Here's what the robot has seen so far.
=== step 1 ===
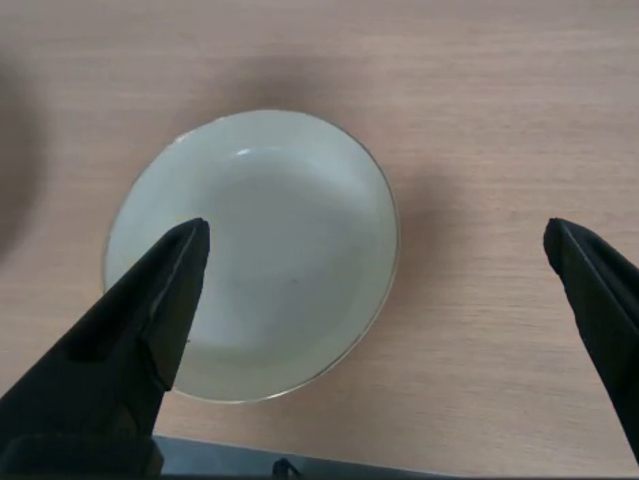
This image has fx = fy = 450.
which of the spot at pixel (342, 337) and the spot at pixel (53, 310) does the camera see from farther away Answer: The spot at pixel (53, 310)
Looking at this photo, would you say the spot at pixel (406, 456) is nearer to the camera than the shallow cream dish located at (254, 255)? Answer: Yes
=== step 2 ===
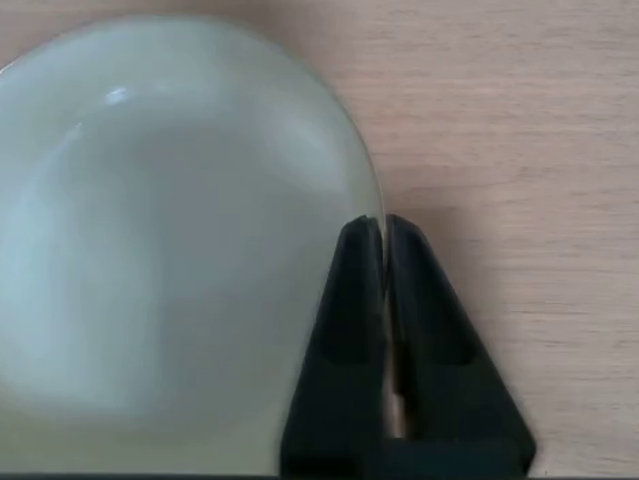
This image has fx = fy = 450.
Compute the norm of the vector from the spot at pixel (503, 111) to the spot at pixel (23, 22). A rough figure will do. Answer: 0.18 meters
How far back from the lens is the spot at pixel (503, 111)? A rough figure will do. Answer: 0.14 meters
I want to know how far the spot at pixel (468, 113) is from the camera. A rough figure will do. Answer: 0.14 meters
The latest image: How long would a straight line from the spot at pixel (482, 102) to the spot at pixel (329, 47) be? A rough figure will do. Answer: 0.06 meters
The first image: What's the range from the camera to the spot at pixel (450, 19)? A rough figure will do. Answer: 0.25 meters
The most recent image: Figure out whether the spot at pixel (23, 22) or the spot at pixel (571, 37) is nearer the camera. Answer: The spot at pixel (571, 37)
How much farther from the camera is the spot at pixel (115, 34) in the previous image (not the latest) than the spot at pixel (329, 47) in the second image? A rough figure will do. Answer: 0.16 meters
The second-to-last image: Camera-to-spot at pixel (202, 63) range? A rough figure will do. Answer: 0.29 meters
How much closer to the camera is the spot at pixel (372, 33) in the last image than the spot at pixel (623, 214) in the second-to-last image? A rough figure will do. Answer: 0.04 meters
